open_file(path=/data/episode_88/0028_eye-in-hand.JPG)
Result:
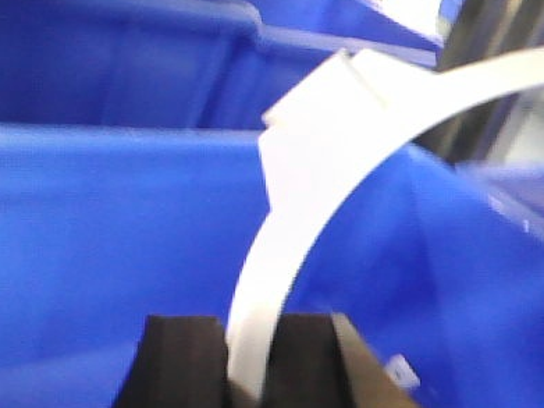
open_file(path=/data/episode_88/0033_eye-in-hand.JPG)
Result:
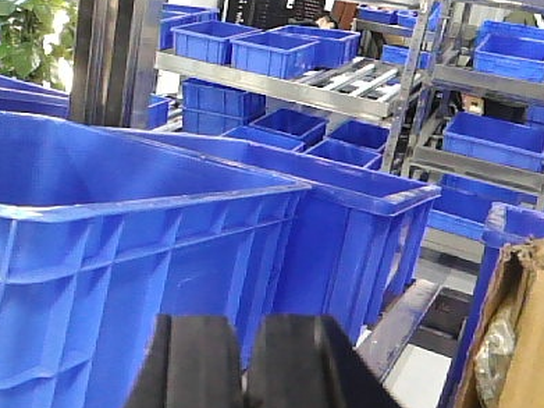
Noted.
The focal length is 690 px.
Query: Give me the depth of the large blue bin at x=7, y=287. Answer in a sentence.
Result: I'd estimate 0.283 m.
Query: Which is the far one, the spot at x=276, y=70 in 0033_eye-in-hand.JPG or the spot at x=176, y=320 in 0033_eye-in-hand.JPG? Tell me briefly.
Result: The spot at x=276, y=70 in 0033_eye-in-hand.JPG.
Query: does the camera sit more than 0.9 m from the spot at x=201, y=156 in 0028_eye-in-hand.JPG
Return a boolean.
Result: False
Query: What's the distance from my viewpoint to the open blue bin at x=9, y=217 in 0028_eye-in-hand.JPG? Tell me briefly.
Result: Roughly 0.328 m from the viewpoint.
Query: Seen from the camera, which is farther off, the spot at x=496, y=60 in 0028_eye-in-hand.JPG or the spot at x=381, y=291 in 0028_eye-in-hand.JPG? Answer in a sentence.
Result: The spot at x=381, y=291 in 0028_eye-in-hand.JPG is further away.
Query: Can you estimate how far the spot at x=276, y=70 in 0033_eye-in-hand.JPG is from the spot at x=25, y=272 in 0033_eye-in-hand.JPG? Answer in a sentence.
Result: That's roughly 2.136 m.
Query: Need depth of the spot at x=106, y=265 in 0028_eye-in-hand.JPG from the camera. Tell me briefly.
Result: 0.384 m.
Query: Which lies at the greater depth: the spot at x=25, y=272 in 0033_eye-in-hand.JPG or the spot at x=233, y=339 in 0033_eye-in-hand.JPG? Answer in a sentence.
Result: The spot at x=25, y=272 in 0033_eye-in-hand.JPG is further away.
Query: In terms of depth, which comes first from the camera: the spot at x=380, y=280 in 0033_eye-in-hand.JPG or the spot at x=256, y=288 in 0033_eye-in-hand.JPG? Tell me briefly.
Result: The spot at x=256, y=288 in 0033_eye-in-hand.JPG, it seems.
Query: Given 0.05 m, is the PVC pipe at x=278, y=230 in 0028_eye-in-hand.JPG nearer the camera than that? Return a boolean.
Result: False
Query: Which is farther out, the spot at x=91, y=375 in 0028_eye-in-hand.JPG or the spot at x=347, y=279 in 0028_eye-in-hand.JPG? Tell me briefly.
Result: the spot at x=347, y=279 in 0028_eye-in-hand.JPG
